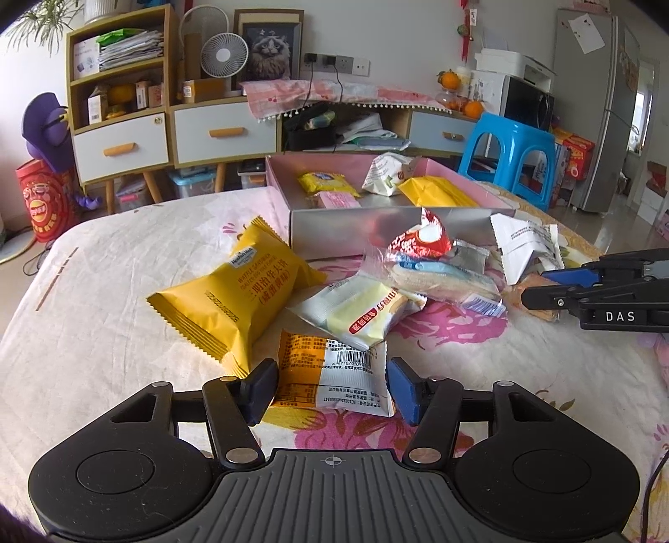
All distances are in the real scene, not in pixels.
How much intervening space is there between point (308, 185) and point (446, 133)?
3.787 ft

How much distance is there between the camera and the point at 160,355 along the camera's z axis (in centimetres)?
17.8

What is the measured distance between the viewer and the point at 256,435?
5.70 inches

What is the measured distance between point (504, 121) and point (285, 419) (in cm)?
127.8

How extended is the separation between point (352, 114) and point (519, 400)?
1.275m

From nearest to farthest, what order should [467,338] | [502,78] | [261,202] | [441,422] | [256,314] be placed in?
[441,422] → [256,314] → [467,338] → [261,202] → [502,78]

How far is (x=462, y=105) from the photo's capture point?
1298mm

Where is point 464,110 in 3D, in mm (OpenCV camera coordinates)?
(653, -899, 1286)

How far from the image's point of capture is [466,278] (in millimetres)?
213

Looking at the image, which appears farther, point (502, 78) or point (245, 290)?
point (502, 78)

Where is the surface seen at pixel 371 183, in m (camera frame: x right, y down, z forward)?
(0.047, -0.138, 0.389)

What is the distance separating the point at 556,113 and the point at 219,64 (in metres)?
1.914

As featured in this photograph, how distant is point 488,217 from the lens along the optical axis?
0.293 meters

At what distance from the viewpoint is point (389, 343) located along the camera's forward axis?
0.202m

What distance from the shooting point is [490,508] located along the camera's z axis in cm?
4.0

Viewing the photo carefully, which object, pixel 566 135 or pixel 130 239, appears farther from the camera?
pixel 566 135

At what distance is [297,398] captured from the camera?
0.131 m

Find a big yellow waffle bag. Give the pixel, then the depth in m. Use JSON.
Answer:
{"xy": [234, 299], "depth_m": 0.168}
